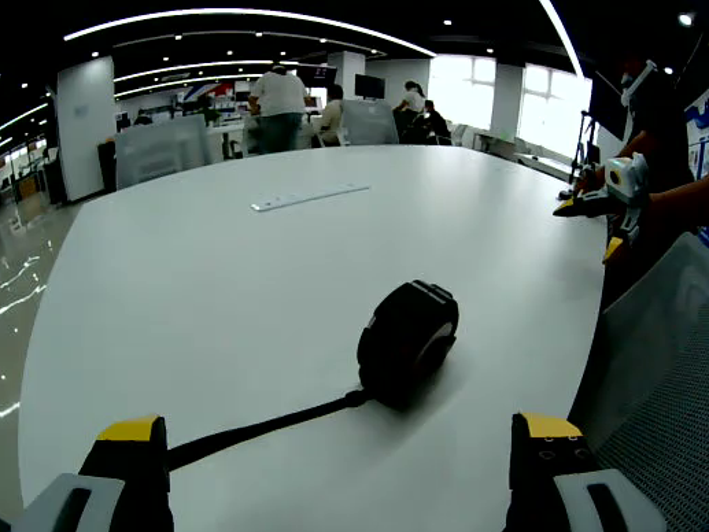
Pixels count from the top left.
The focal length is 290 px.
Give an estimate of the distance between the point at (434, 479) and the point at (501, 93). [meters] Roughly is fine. The actual distance between the point at (434, 479) and the point at (501, 93) is close to 6.69 m.
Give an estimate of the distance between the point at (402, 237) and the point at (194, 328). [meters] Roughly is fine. The actual distance between the point at (402, 237) and the point at (194, 328) is close to 0.34 m.
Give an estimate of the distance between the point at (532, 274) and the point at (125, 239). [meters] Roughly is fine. The actual distance between the point at (532, 274) and the point at (125, 239) is close to 0.73 m.
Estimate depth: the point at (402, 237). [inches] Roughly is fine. In camera coordinates, the point at (402, 237) has a depth of 19 in.
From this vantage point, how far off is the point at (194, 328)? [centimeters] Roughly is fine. From the lens, the point at (194, 328) is about 27 cm away.
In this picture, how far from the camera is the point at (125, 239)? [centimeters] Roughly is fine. The point at (125, 239) has a depth from the camera of 44 cm.
